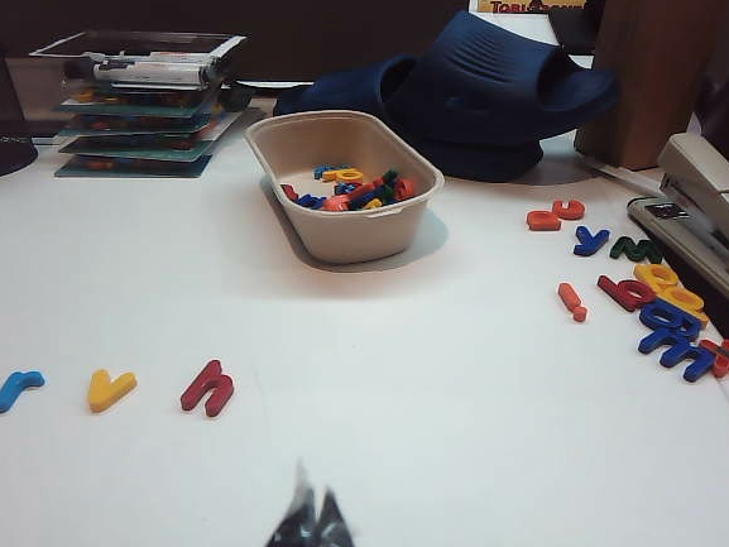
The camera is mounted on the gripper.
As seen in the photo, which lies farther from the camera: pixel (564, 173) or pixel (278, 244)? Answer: pixel (564, 173)
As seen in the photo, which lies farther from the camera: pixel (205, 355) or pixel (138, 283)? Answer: pixel (138, 283)
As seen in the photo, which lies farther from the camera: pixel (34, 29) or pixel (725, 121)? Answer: pixel (34, 29)
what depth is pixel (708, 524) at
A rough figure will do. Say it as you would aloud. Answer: twenty-three centimetres
